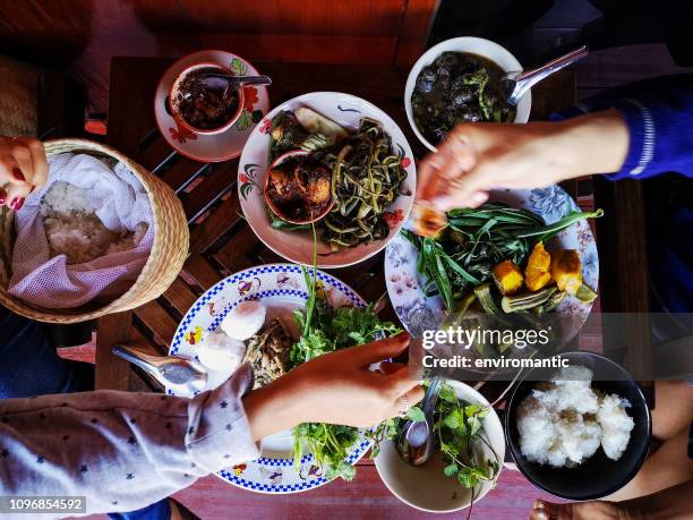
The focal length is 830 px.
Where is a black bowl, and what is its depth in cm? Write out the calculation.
Pixel: (599, 463)
Edge pixels: (563, 497), (614, 363)
Apparent size = √((614 − 563)² + (497 − 363)²) = 143 px
Actual size ≈ 15.6 cm
Depth = focal length × actual size / apparent size = 830 × 15.6 / 143 = 90.5 cm
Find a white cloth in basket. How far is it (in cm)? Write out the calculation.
Pixel: (93, 273)
Edge pixels: (36, 304), (127, 168)
Apparent size = √((127 − 36)² + (304 − 168)²) = 164 px
Actual size ≈ 17.5 cm
Depth = focal length × actual size / apparent size = 830 × 17.5 / 164 = 88.6 cm
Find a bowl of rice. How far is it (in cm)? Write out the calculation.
Pixel: (579, 427)
Edge pixels: (505, 428), (651, 425)
Apparent size = √((651 − 505)² + (428 − 425)²) = 146 px
Actual size ≈ 15.9 cm
Depth = focal length × actual size / apparent size = 830 × 15.9 / 146 = 90.4 cm
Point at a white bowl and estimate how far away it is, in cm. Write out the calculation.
Pixel: (431, 475)
Edge pixels: (398, 497), (499, 422)
Apparent size = √((499 − 398)² + (497 − 422)²) = 126 px
Actual size ≈ 14.1 cm
Depth = focal length × actual size / apparent size = 830 × 14.1 / 126 = 92.9 cm
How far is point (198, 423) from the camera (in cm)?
77.8
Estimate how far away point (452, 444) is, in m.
0.924
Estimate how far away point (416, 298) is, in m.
0.922
